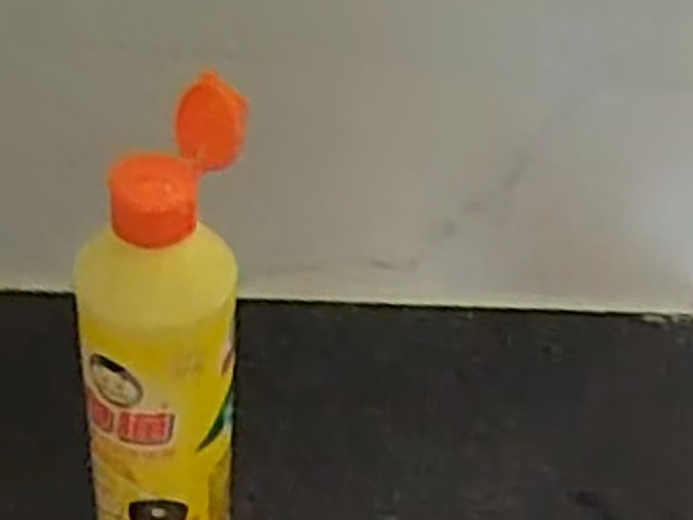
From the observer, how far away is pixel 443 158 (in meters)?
0.62

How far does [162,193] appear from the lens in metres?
0.37

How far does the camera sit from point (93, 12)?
0.54 metres

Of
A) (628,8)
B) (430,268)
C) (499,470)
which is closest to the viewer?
(628,8)

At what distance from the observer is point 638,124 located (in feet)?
2.02

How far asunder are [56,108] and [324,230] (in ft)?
0.50

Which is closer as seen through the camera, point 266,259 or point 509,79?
point 509,79

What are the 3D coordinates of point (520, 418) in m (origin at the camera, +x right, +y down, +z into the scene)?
(0.090, 0.082, 0.629)

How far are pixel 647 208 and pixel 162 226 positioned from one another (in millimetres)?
365

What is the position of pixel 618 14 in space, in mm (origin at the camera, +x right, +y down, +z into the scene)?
(121, -109, 549)

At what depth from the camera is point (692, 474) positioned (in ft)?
2.01

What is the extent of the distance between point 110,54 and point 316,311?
0.19m

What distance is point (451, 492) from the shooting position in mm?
590

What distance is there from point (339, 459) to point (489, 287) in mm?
146

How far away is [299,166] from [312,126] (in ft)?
0.08

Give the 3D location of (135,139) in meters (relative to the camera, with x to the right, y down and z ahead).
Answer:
(-0.100, -0.057, 0.588)

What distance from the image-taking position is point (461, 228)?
655 mm

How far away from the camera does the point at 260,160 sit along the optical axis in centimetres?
61.5

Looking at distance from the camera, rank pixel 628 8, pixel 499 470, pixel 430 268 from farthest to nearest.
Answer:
pixel 430 268 → pixel 499 470 → pixel 628 8

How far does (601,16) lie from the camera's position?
55.1cm

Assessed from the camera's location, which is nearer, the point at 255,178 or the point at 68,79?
the point at 68,79

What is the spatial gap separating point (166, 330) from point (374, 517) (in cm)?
21.6

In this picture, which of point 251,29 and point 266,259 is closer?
point 251,29
